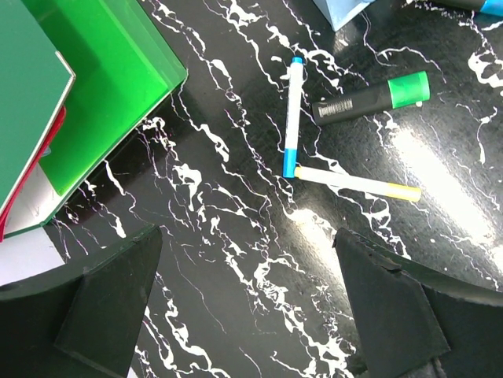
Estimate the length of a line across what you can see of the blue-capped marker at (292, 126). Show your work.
True size ≈ 12.4 cm
Edges: (289, 177), (297, 56)
Size in pixels = √((297 - 289)² + (177 - 56)²) = 121 px
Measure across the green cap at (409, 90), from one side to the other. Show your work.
True size ≈ 2.6 cm
Edges: (406, 76), (413, 103)
Size in pixels = √((413 - 406)² + (103 - 76)²) = 28 px
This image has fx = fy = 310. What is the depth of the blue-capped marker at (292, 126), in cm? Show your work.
Depth = focal length × true size / size in pixels = 310 × 12.4 / 121 = 31.8 cm
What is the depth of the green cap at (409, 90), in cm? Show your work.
Depth = focal length × true size / size in pixels = 310 × 2.6 / 28 = 28.8 cm
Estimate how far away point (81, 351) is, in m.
0.080
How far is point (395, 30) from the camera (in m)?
0.291
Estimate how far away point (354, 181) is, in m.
0.312
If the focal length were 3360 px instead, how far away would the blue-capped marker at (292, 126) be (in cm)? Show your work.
Depth = focal length × true size / size in pixels = 3360 × 12.4 / 121 = 344.3 cm
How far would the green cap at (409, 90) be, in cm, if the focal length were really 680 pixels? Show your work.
Depth = focal length × true size / size in pixels = 680 × 2.6 / 28 = 63.1 cm
